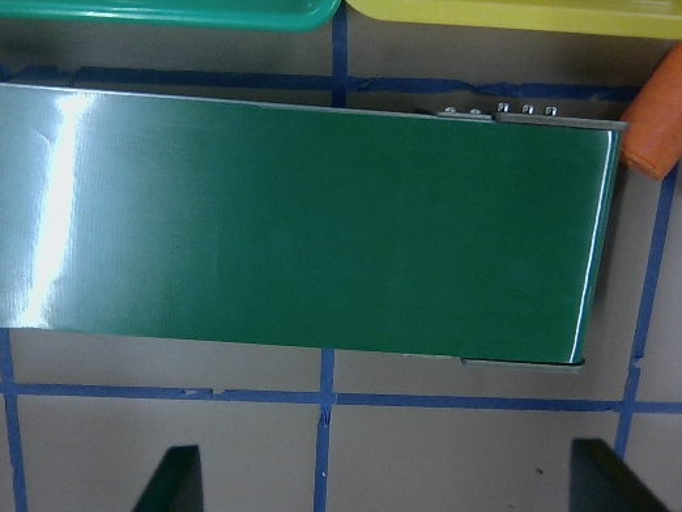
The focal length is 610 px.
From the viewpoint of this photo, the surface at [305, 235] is 37.0 centimetres away.
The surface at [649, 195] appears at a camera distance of 43.5 centimetres.
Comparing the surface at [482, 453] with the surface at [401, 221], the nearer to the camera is the surface at [401, 221].
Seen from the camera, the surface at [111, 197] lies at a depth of 36.2 centimetres.
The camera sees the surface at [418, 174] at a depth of 35.9 centimetres.
